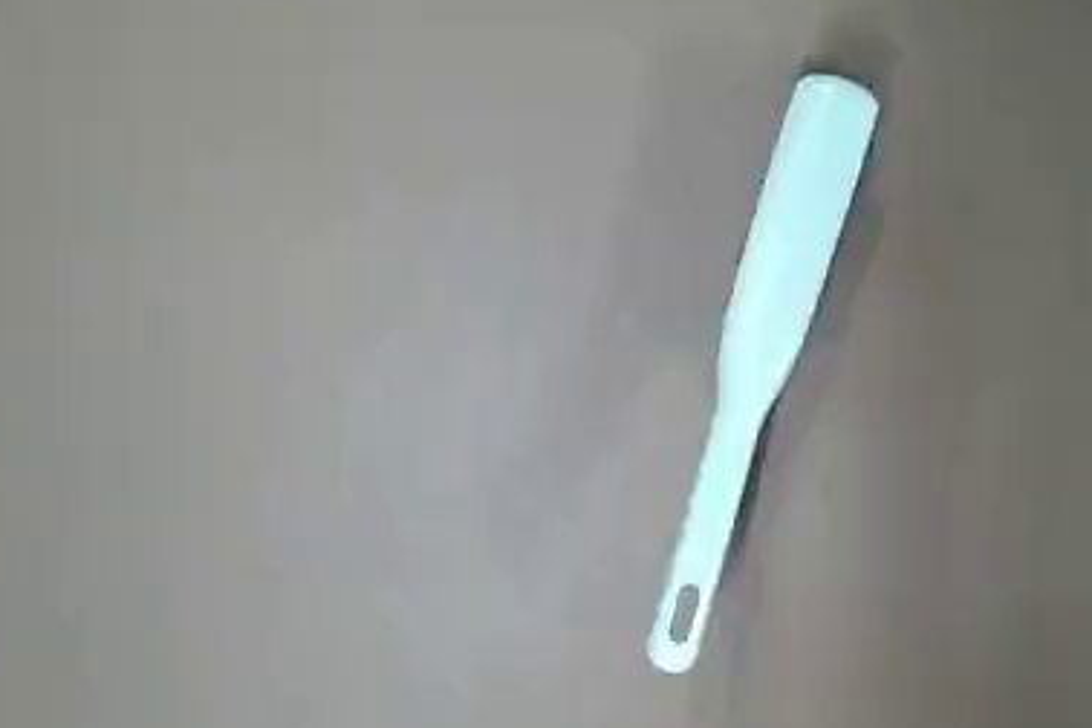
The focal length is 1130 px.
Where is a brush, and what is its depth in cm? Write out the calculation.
Pixel: (772, 290)
Edge pixels: (661, 668), (847, 72)
Size in the image = √((847 − 661)² + (668 − 72)²) = 624 px
Real size ≈ 27.7 cm
Depth = focal length × real size / size in the image = 1130 × 27.7 / 624 = 50.2 cm
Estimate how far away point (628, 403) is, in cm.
57.2
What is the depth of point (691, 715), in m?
0.62
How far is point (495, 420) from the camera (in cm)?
57.6
